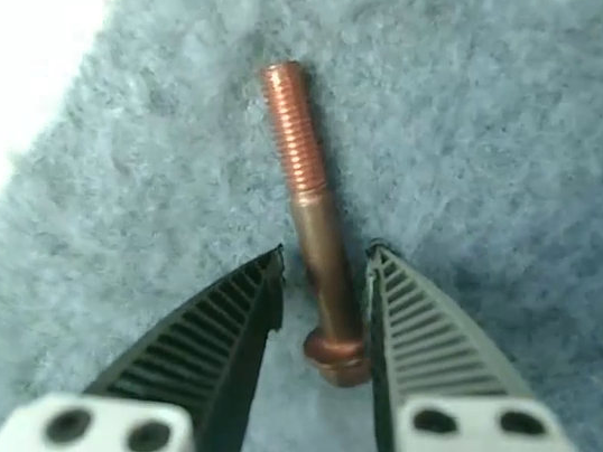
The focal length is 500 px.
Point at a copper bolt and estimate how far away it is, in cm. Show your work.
Position in the image: (311, 207)
Opposite edges: (287, 62), (341, 385)
Apparent span = √((341 - 287)² + (385 - 62)²) = 327 px
Actual span ≈ 7.5 cm
Distance from the camera = focal length · actual span / apparent span = 500 · 7.5 / 327 = 11.5 cm
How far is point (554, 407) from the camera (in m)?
0.132
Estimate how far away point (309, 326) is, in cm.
13.0
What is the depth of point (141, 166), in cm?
12.0
